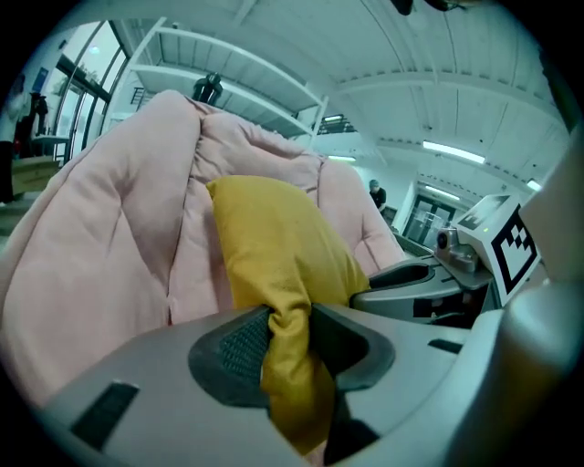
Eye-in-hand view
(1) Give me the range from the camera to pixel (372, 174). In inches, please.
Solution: 162.1 inches or so.
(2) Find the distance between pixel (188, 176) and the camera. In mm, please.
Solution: Close to 223 millimetres.
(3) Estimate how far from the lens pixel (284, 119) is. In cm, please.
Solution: Approximately 123.9 centimetres.
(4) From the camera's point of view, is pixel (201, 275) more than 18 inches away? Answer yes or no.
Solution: No.
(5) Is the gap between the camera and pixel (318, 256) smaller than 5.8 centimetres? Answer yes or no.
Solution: No.
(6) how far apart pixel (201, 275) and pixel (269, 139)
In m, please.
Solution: Roughly 0.342 metres in a straight line.
